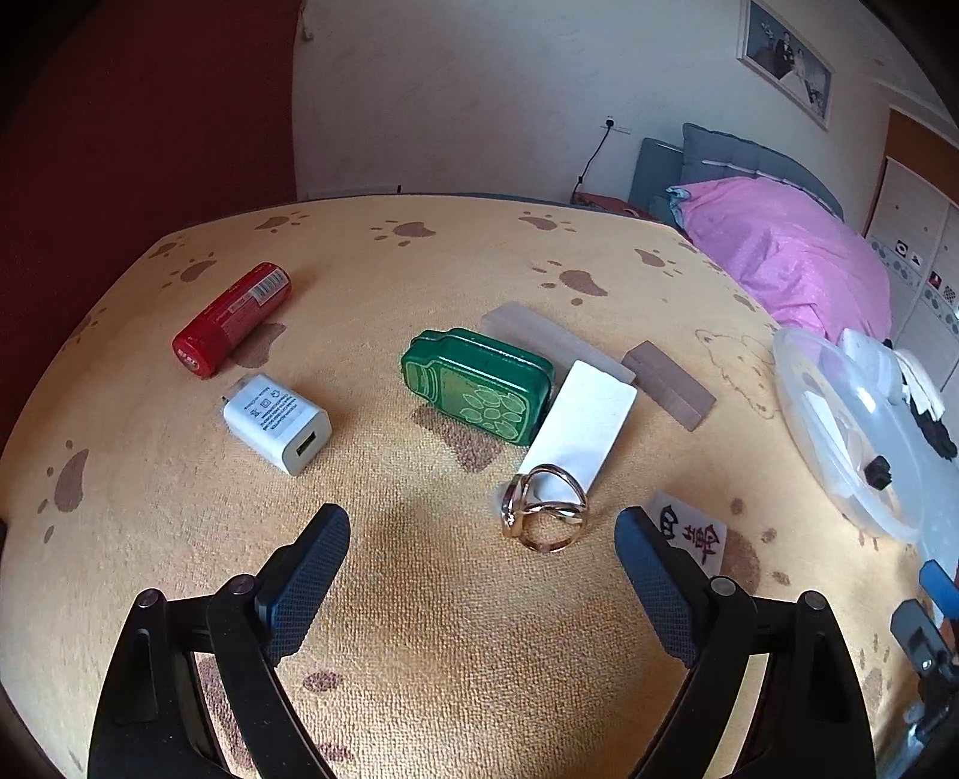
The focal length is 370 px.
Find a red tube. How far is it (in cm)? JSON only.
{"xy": [231, 319], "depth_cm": 17.7}
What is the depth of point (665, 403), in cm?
19.6
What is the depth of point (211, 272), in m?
0.258
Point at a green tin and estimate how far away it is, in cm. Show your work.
Position in the image: (477, 384)
Endpoints: (407, 349), (546, 409)
Span in pixels = sqrt((546 - 407)**2 + (409 - 349)**2) = 151 px
True span ~ 6.5 cm
Distance = focal length * true span / span in pixels = 370 * 6.5 / 151 = 15.9 cm
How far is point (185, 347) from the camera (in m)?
0.157
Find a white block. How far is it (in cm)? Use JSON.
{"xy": [580, 423], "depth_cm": 14.8}
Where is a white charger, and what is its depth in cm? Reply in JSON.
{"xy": [277, 423], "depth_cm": 13.6}
